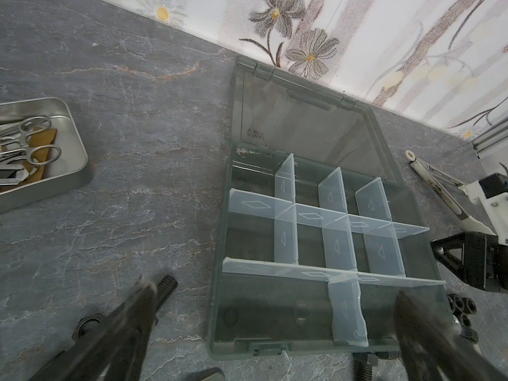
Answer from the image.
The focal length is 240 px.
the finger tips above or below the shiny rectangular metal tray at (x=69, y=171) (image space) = below
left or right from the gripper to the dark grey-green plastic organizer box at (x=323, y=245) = right
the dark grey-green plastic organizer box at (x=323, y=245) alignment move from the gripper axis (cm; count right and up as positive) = (7.2, -15.0)
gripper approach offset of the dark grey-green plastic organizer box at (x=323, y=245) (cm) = 18.1
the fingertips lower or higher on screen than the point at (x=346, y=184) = lower
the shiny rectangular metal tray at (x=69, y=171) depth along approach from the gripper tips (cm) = 15.4
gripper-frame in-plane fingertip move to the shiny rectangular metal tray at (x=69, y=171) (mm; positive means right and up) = (-202, -29)
